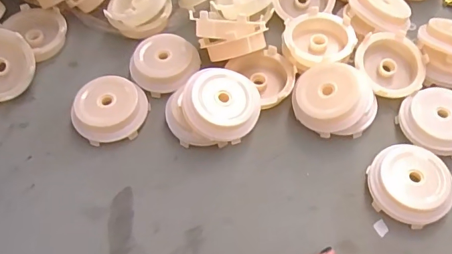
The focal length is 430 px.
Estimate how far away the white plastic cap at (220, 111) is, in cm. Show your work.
Edge pixels: (181, 106), (261, 106)
Real span ≈ 6.0 cm
Span in the image = 261 − 181 = 80 px
Distance from the camera = focal length × real span ÷ span in the image = 430 × 6.0 ÷ 80 = 32.2 cm
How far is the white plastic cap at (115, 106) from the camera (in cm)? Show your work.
Edge pixels: (70, 110), (149, 110)
Real span ≈ 6.2 cm
Span in the image = 149 − 70 = 79 px
Distance from the camera = focal length × real span ÷ span in the image = 430 × 6.2 ÷ 79 = 33.7 cm
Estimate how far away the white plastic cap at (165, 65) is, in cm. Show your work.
Edge pixels: (139, 86), (187, 40)
Real span ≈ 5.6 cm
Span in the image = √((187 − 139)² + (86 − 40)²) = 66 px
Distance from the camera = focal length × real span ÷ span in the image = 430 × 5.6 ÷ 66 = 36.5 cm
